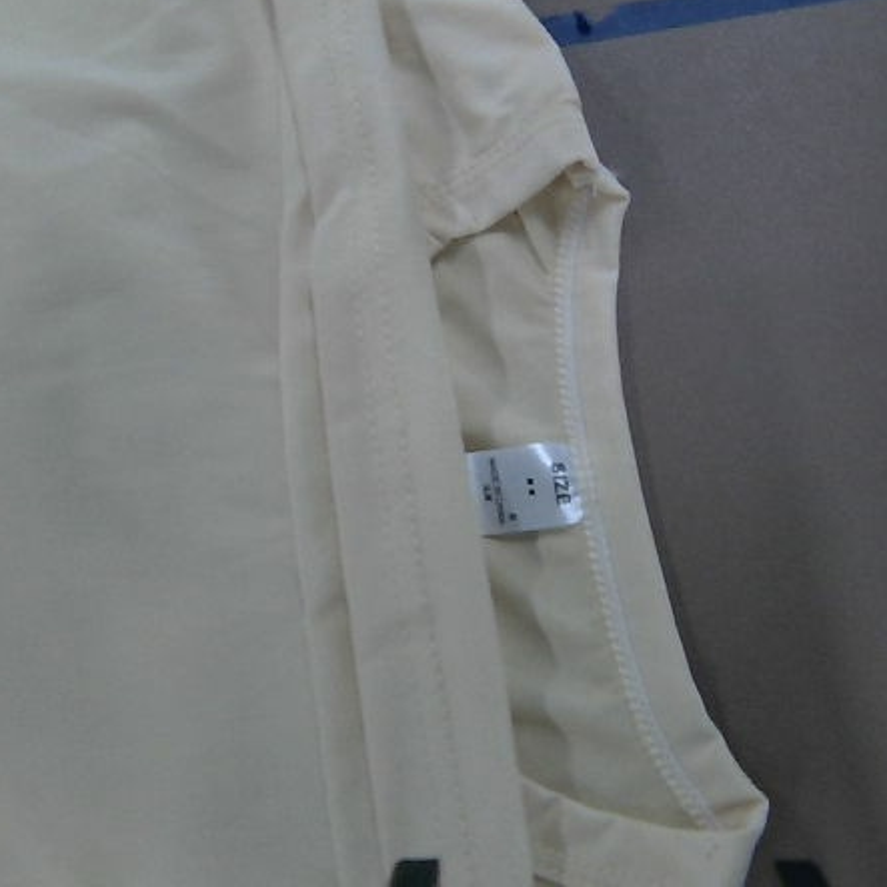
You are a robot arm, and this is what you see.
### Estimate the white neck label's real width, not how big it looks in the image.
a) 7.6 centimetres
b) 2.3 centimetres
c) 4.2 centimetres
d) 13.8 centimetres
b

